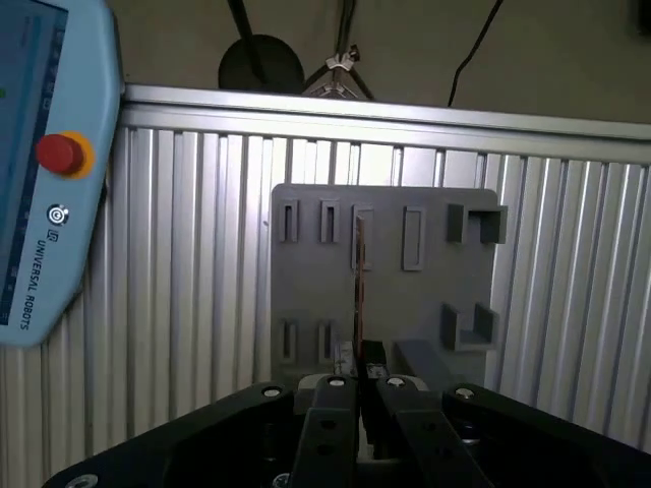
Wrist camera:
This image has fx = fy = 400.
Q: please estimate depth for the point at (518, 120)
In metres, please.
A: 0.365 metres
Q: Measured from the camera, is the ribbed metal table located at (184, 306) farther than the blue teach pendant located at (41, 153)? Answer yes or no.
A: yes
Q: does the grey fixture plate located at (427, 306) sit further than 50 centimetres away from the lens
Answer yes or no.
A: no
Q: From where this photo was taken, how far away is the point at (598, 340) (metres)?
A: 0.394 metres
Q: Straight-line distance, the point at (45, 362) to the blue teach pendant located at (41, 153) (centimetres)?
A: 20.5 centimetres
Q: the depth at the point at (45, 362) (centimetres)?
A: 37.8 centimetres
